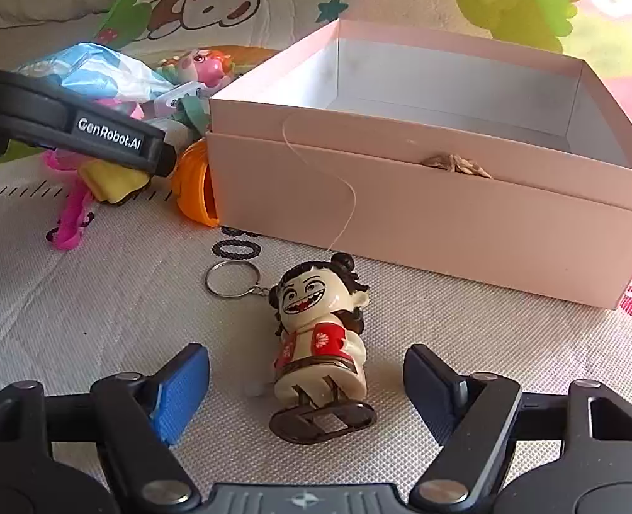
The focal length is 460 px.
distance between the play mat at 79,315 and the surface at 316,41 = 23.0 centimetres
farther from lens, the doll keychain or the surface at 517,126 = The surface at 517,126
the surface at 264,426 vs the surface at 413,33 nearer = The surface at 264,426
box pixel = 431,189
